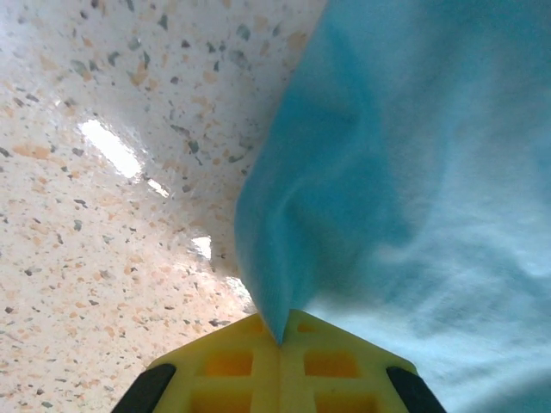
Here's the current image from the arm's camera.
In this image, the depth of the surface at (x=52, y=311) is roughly 10.3 cm.
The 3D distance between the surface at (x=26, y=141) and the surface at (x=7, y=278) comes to 4.5 cm.
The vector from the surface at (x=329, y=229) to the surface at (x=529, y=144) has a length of 5.4 cm.
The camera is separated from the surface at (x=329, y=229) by 9.2 cm.
